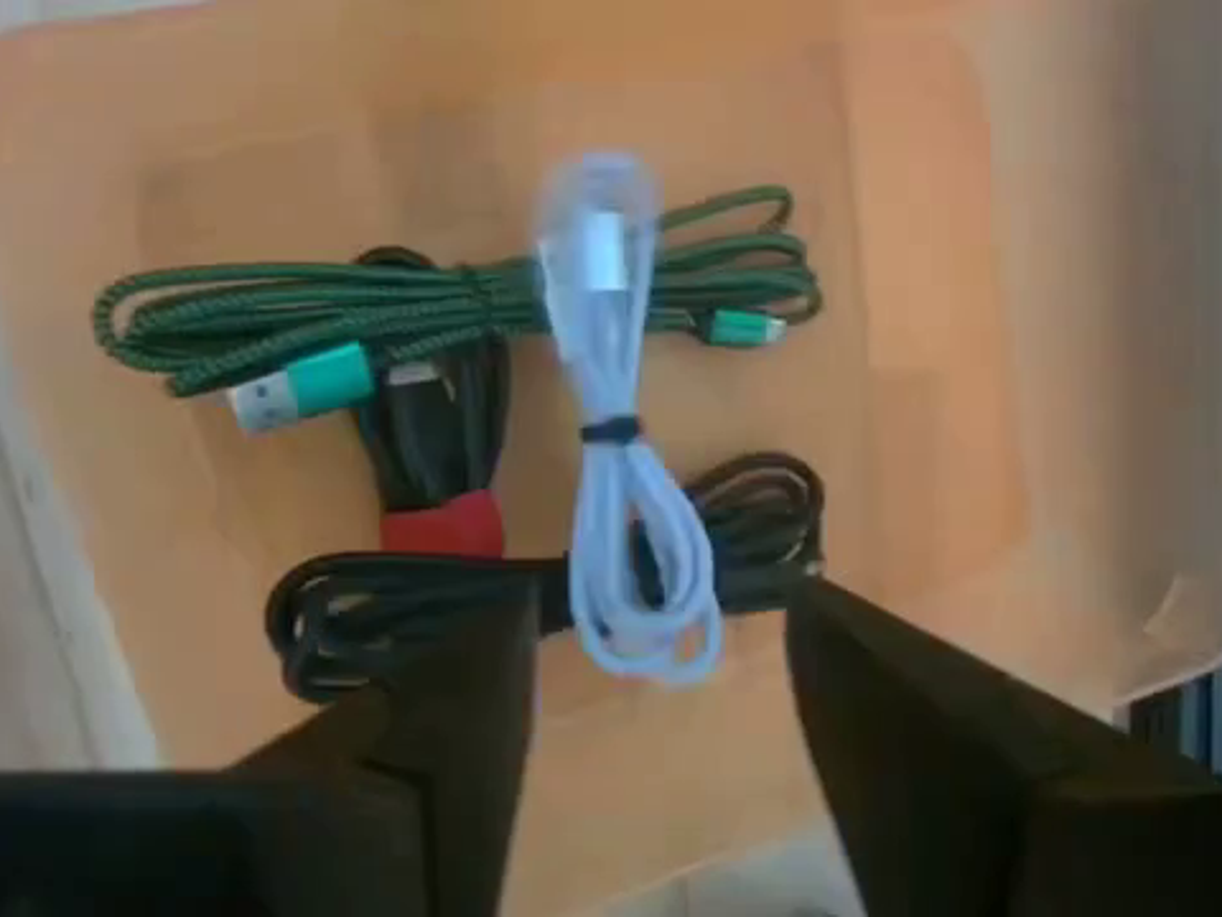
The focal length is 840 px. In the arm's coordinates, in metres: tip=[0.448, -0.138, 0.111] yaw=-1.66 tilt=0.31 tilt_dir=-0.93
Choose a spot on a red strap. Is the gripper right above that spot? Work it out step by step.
Red strap: pixel (462, 526)
Going straight down, the gripper lands at: (523, 466)
Error right in the image ≈ -0.019 m
Error up in the image ≈ -0.010 m
Image right, in the arm's axes = (cos(yaw), sin(yaw)) = (cos(-1.66), sin(-1.66)) = (-0.089, -0.996)
Image up, in the arm's axes = (-sin(yaw), cos(yaw)) = (0.996, -0.089)
Move = error right × image right + error up × image up = -0.019 × (-0.089, -0.996) + (-0.010) × (0.996, -0.089) = (-0.008, 0.020) m
New position = tip + move = (0.448, -0.138) + (-0.008, 0.020) = (0.440, -0.118) m
Distance to move = √((-0.008)² + 0.020²) = 0.022 m
Lined up (within 0.02 m)? 0.022 ≥ 0.02, so no
